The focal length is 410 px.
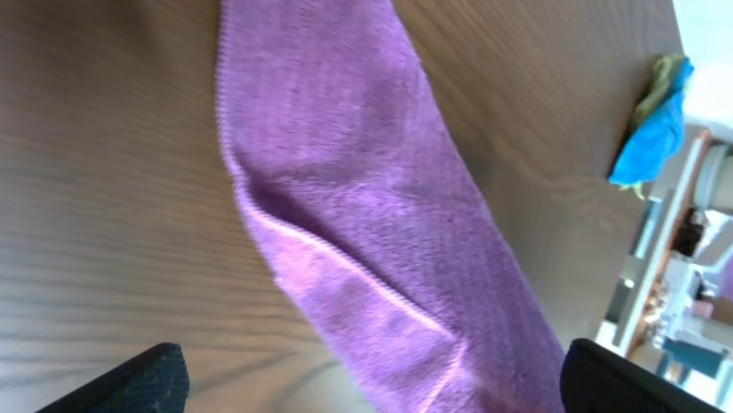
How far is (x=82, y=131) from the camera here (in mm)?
161

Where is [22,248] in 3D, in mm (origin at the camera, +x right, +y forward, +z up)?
(-134, 157, -16)

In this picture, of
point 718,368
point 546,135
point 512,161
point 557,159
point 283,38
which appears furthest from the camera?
point 718,368

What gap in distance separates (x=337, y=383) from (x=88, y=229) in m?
0.208

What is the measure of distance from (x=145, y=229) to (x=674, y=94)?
0.713 meters

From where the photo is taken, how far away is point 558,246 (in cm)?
54.9

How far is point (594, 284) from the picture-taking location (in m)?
0.719

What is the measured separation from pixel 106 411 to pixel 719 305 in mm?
1862

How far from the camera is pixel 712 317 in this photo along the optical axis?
1.428 m

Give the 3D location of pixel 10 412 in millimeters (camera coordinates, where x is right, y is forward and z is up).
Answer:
(-149, 168, -86)

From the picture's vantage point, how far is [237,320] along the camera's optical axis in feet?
0.765

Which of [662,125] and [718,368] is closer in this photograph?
[662,125]

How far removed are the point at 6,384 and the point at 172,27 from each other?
162 millimetres

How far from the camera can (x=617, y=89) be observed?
0.545 meters

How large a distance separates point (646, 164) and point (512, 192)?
1.083ft

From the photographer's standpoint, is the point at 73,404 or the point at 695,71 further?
the point at 695,71

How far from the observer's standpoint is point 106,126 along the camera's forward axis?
166 mm

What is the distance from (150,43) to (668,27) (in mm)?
744

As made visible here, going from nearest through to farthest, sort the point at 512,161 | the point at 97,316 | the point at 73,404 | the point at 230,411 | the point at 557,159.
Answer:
the point at 73,404 < the point at 97,316 < the point at 230,411 < the point at 512,161 < the point at 557,159

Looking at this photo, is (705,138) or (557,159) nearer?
(557,159)

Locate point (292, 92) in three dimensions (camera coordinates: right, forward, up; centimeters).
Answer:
(-3.8, 21.1, 5.8)

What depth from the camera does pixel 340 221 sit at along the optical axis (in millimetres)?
223

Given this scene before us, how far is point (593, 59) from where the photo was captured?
0.471 meters
